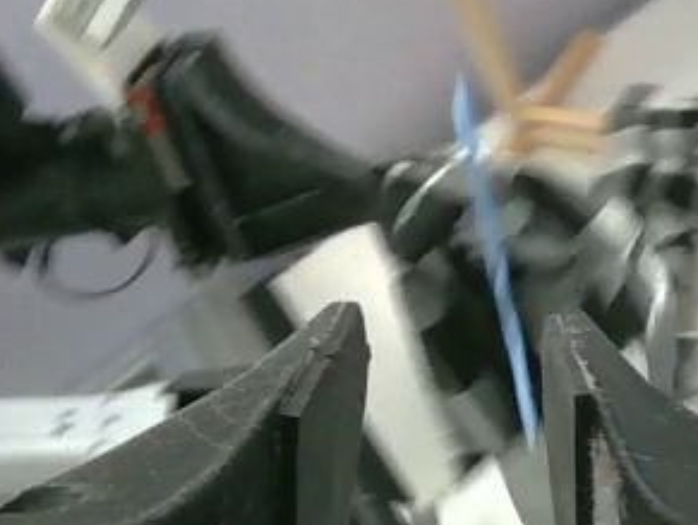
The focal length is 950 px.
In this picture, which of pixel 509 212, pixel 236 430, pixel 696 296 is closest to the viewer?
pixel 236 430

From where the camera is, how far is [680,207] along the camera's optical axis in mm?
720

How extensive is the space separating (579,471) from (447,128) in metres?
0.90

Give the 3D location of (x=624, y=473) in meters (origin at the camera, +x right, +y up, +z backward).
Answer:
(0.023, -0.018, -0.079)

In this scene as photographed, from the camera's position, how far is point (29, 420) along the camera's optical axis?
64.2 centimetres

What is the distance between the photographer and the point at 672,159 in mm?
722

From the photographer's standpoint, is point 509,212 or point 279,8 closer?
point 509,212

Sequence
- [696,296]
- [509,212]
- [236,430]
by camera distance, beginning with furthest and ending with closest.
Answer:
[696,296] > [509,212] > [236,430]

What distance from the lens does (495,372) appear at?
423 millimetres

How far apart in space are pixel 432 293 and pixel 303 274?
48.5cm

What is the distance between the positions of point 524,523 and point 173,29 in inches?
23.69

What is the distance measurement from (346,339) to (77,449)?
529 mm

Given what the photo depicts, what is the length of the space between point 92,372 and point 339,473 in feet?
2.83

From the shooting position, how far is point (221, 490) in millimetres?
80

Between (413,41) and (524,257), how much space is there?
21.24 inches

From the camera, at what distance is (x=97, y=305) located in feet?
2.99

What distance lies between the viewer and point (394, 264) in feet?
1.42

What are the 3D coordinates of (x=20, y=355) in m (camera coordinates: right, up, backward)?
(-0.293, -0.083, -0.907)

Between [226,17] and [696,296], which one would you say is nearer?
[696,296]

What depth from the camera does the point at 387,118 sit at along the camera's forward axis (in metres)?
0.93

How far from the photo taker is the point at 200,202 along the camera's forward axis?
1.436 feet

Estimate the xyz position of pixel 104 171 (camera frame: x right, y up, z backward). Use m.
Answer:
(-0.109, 0.042, -0.444)
